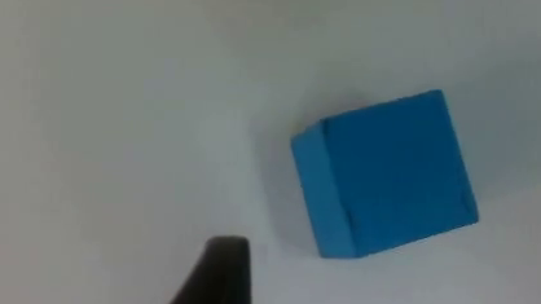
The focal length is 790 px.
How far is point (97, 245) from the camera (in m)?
0.302
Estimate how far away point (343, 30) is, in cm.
34.1
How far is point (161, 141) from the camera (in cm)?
31.6
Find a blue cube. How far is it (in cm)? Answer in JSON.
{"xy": [381, 168], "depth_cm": 28.1}
